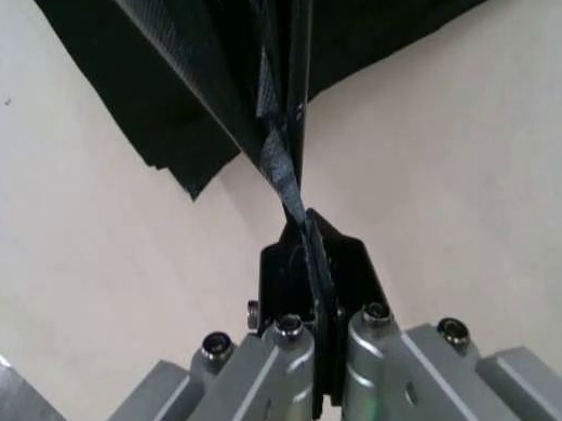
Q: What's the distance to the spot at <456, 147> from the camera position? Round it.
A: 10 inches
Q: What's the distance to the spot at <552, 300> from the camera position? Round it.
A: 12 inches
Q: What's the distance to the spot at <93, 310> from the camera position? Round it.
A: 16 inches
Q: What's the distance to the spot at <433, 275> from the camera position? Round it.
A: 13 inches
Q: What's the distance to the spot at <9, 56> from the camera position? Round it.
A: 10 inches
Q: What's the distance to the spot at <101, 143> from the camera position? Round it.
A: 12 inches
